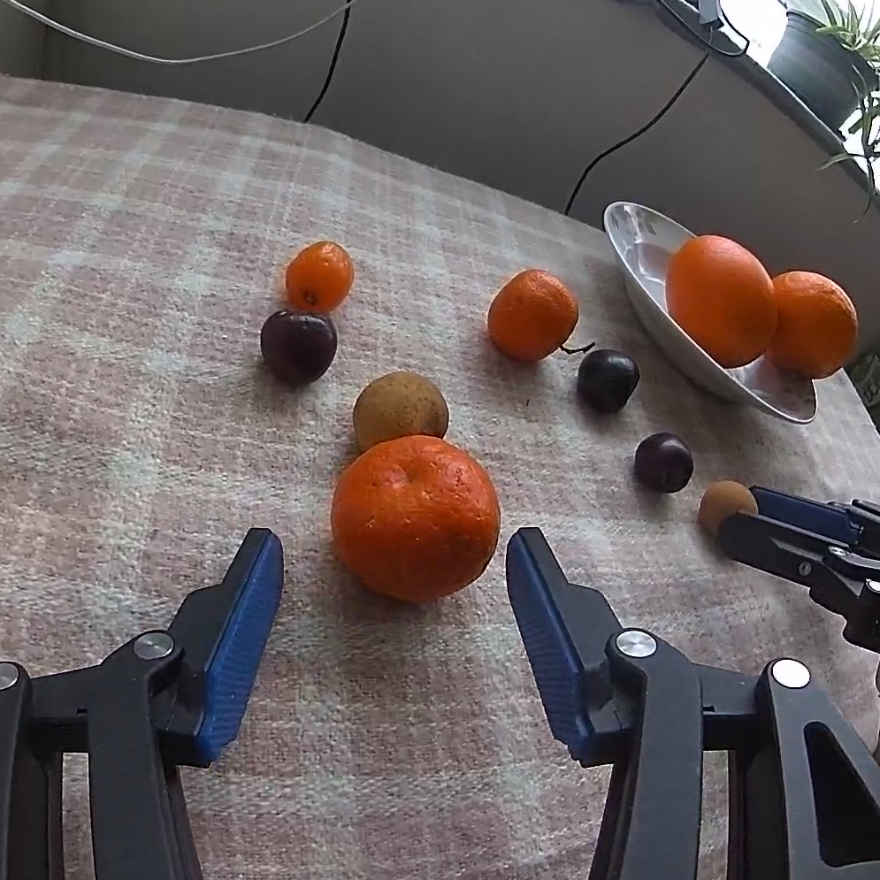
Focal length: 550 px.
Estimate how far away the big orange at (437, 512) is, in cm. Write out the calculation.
Physical size ≈ 3.9 cm
Edge pixels: (333, 542), (495, 496)
Size in the image = √((495 − 333)² + (542 − 496)²) = 168 px
Distance from the camera = focal length × physical size ÷ size in the image = 550 × 3.9 ÷ 168 = 12.8 cm
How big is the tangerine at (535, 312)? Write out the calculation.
Physical size ≈ 3.6 cm
Edge pixels: (499, 349), (563, 284)
Size in the image = √((563 − 499)² + (349 − 284)²) = 91 px
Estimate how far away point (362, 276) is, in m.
0.217
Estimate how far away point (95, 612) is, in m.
0.102
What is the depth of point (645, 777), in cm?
4.9
